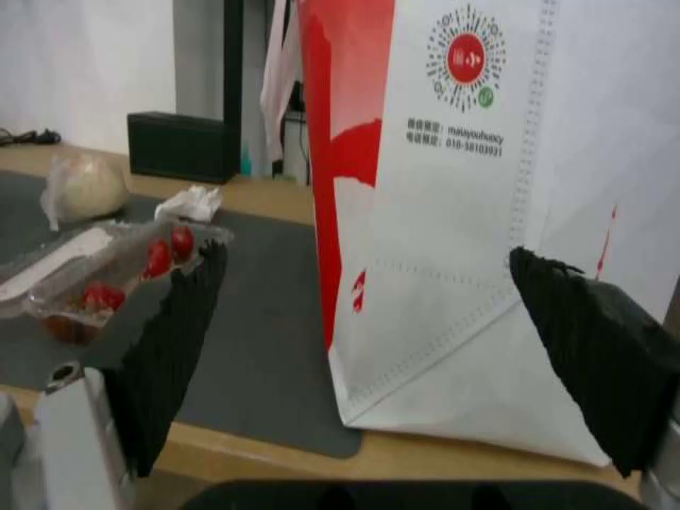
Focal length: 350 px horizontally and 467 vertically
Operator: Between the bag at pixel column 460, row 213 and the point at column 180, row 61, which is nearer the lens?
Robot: The bag at pixel column 460, row 213, by the look of it.
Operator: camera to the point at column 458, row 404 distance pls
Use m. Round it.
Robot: 0.26 m or so.
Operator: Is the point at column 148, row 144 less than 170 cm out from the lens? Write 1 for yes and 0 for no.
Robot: 1
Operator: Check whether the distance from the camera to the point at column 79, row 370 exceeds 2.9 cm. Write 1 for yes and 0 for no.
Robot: 1
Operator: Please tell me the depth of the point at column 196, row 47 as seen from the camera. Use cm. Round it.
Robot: It's 92 cm away.
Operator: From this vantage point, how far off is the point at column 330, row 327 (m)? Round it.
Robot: The point at column 330, row 327 sits about 0.28 m away.
